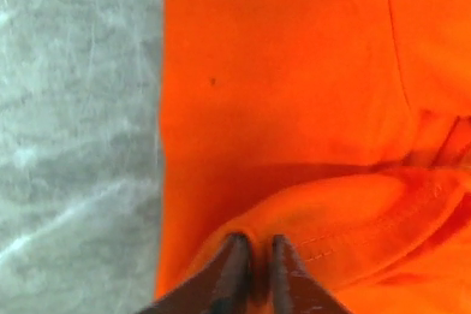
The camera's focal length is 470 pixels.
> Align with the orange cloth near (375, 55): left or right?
Right, that's it.
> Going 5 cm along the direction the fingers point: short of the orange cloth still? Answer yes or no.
Yes
